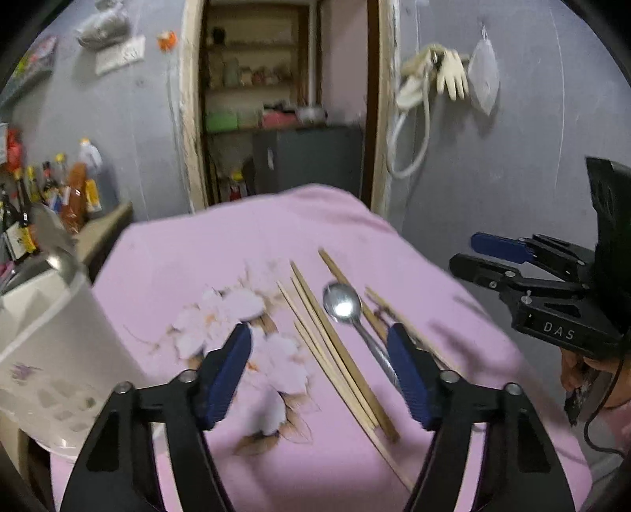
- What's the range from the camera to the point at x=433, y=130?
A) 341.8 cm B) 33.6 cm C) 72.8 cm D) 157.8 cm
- C
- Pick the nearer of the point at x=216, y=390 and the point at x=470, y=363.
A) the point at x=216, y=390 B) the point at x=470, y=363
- A
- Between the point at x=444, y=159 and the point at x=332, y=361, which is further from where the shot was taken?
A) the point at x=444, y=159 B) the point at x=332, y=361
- A
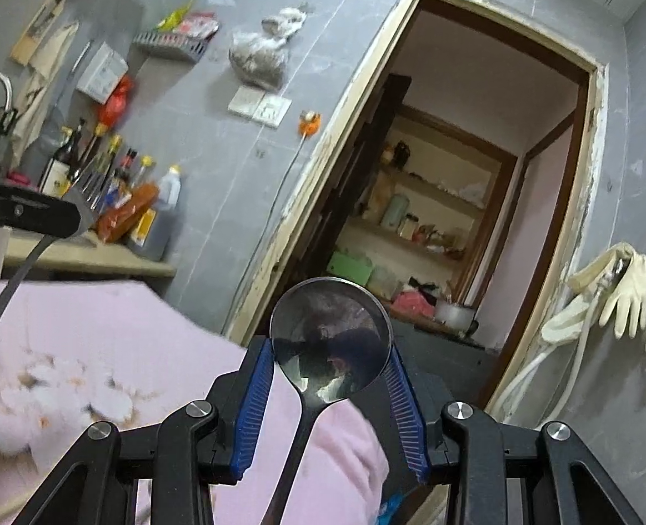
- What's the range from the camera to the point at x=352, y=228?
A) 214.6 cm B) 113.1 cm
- A
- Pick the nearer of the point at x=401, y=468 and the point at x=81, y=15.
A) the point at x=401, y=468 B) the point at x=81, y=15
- B
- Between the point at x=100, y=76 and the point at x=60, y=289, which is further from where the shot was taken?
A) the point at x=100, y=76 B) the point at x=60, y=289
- A
